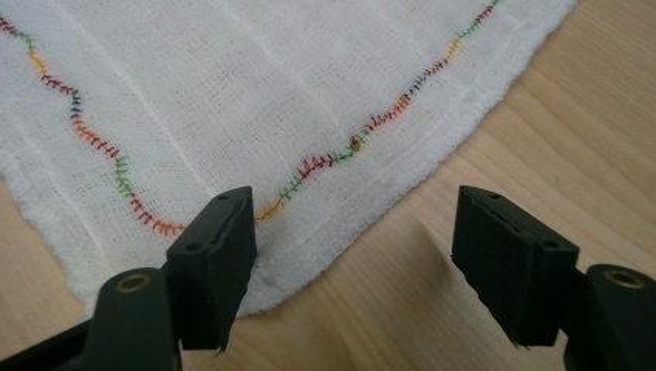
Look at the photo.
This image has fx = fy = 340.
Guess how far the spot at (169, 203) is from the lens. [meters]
0.111 metres
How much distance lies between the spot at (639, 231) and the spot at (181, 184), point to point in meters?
0.161 metres
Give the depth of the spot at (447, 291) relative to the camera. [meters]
0.107 metres
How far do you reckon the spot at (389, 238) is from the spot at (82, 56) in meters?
0.135 metres
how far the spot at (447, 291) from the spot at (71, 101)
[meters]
0.148 metres
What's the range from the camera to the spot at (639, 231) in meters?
0.119 metres
